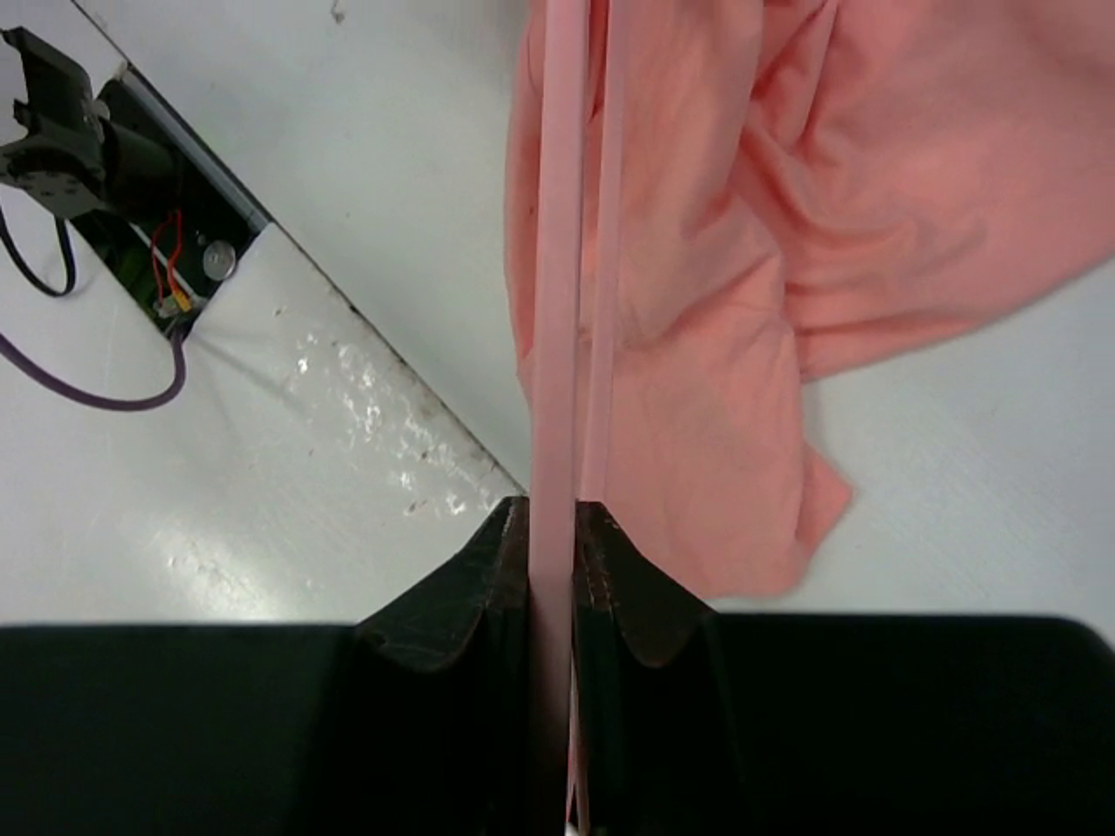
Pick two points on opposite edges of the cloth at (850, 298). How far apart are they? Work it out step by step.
Actual size ≈ 21.7 cm
Opposite edges: (621, 298), (1035, 298)
Apparent size = 1035 - 621 = 414 px
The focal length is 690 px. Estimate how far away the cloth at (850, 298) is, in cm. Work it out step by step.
Distance from the camera = focal length × actual size / apparent size = 690 × 21.7 / 414 = 36.2 cm
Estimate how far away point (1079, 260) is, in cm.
34.9
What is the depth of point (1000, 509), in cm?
35.9
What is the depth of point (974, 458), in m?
0.363
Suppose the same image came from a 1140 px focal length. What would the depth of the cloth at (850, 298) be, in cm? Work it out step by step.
Distance from the camera = focal length × actual size / apparent size = 1140 × 21.7 / 414 = 59.8 cm
